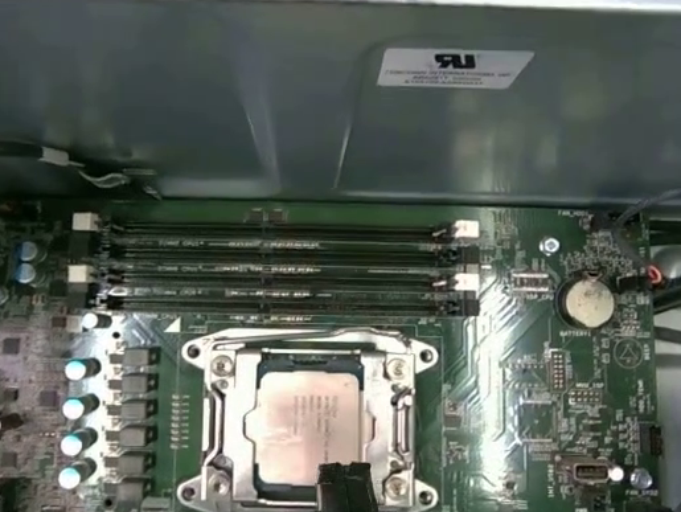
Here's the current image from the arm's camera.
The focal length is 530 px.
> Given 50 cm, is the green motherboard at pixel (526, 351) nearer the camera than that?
yes
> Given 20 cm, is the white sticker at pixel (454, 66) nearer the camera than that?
yes
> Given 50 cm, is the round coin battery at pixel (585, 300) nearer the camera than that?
yes
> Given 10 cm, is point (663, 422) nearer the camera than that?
no
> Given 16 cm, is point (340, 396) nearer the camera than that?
no
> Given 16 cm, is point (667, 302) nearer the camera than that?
no
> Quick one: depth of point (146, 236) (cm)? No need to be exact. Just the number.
21
